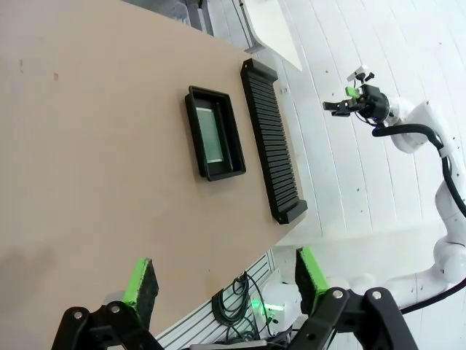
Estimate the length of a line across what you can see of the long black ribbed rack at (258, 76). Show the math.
True size ≈ 47.4 cm
Opposite edges: (254, 60), (291, 220)
Size in the image = sqrt((291 - 254)^2 + (220 - 60)^2) = 164 px
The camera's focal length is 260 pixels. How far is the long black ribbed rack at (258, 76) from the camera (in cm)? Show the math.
Distance from the camera = focal length * true size / size in the image = 260 * 47.4 / 164 = 75.1 cm
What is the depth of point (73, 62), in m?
0.311
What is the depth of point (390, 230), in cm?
156.0
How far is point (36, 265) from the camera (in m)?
0.234
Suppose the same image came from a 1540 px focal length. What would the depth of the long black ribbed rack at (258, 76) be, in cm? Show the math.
Distance from the camera = focal length * true size / size in the image = 1540 * 47.4 / 164 = 445.1 cm
